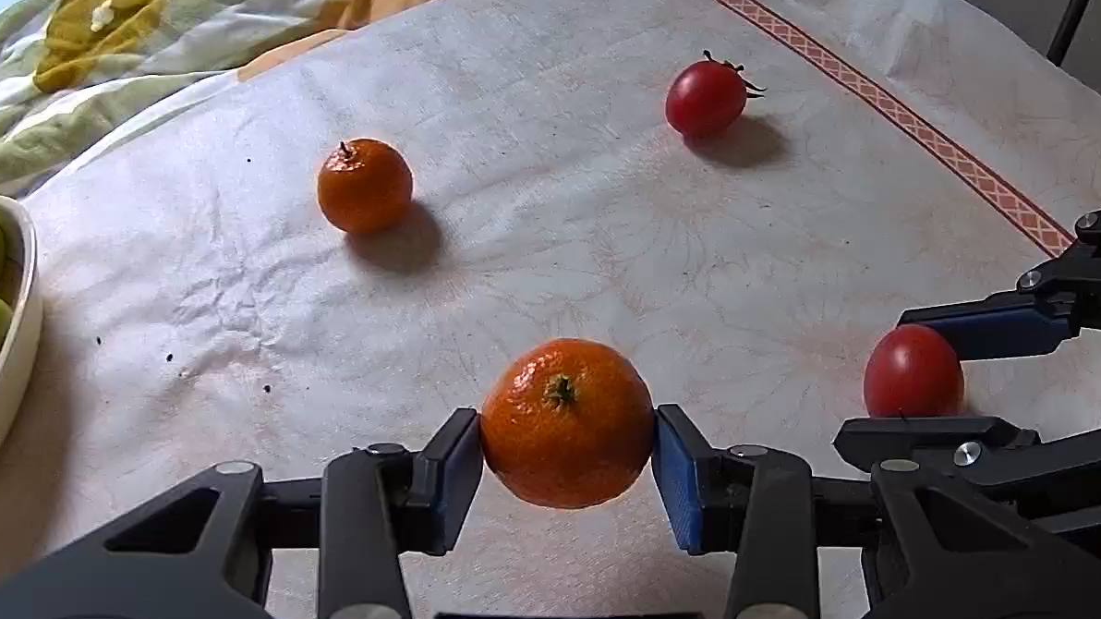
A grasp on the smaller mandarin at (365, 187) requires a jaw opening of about 3.7 cm.
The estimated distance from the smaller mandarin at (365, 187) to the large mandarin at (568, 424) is 14.6 cm.
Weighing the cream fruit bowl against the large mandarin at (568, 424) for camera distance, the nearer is the large mandarin.
